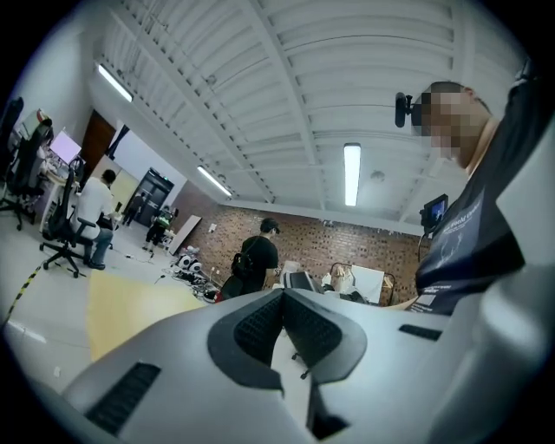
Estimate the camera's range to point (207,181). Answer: 3.96 m.
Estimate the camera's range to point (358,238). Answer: 2.41 m.
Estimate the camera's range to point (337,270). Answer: 1.89 m.
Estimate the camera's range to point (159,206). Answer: 6.32 m.
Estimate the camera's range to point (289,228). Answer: 3.13 m.
